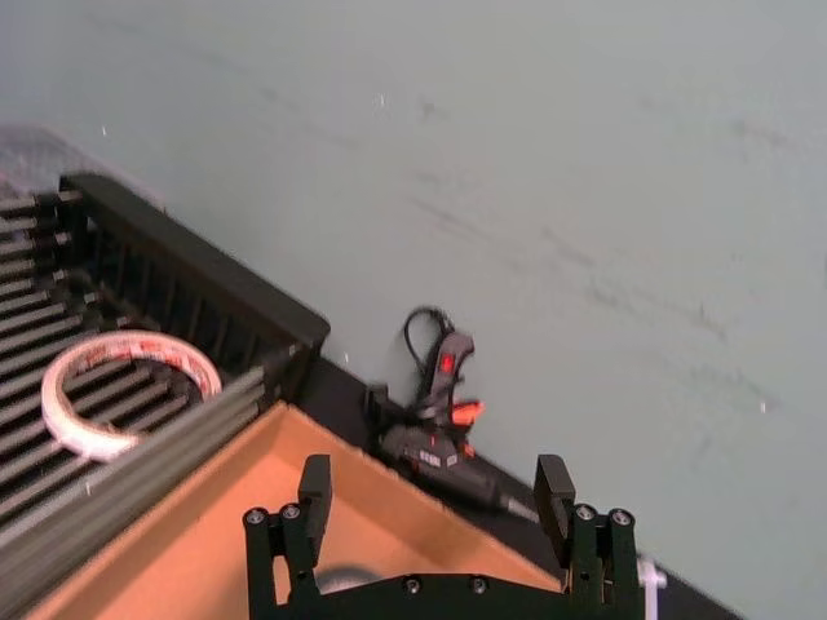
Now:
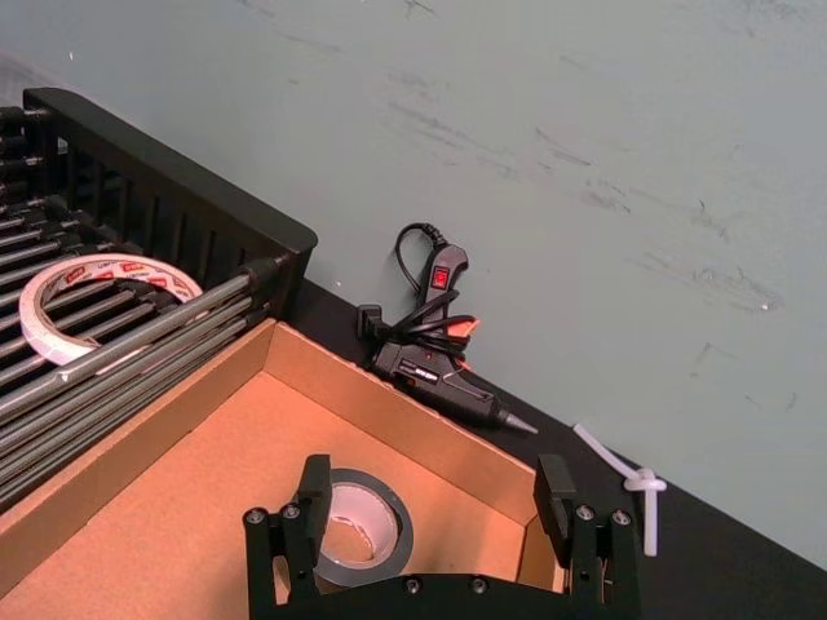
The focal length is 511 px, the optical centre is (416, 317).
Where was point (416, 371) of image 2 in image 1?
[420, 455]
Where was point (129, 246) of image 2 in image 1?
[148, 321]
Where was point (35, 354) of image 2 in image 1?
[53, 439]
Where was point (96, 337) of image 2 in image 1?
[112, 420]
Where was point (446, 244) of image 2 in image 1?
[453, 330]
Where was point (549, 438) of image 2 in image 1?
hidden
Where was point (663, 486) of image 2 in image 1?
[664, 582]
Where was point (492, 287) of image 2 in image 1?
[497, 372]
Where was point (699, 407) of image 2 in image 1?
[699, 499]
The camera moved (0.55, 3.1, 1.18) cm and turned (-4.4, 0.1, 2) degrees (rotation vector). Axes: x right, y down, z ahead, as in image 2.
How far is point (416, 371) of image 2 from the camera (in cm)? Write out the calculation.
Same point in image 1: (420, 455)
Lens distortion: small
Corrected for the turn = (420, 455) rotated by (4.4, -0.1, -2) degrees = (423, 413)
Disparity in y = 413 - 371 = 42 px
Pixels from centre = 413 - 317 = 96 px
Depth = (focal length · move down - pixels from centre · move ahead) / disparity = (511 · 3.1 - 96 · 1.18) / 42 = (1584.1 - 113.28) / 42 = 1470.82 / 42 = 35.0 cm
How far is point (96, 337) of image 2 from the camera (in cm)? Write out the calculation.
Same point in image 1: (112, 420)
Lens distortion: small
Corrected for the turn = (112, 420) rotated by (4.4, -0.1, -2) degrees = (118, 390)
Disparity in y = 390 - 337 = 53 px
Pixels from centre = 390 - 317 = 73 px
Depth = (focal length · move down - pixels from centre · move ahead) / disparity = (511 · 3.1 - 73 · 1.18) / 53 = (1584.1 - 86.14) / 53 = 1497.96 / 53 = 28.3 cm
